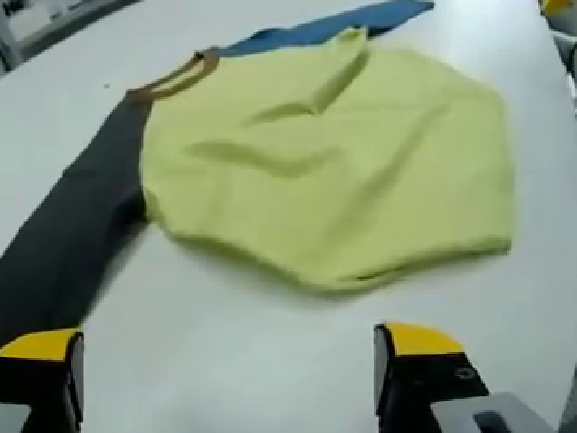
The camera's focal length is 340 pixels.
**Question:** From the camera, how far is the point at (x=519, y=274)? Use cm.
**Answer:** About 18.0 cm.

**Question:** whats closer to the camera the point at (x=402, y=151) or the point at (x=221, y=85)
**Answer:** It looks like the point at (x=402, y=151) is nearer.

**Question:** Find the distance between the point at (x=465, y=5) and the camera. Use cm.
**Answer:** 53.2 cm from the camera.

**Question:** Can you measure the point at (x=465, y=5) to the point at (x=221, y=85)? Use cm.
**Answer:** About 54.6 cm apart.

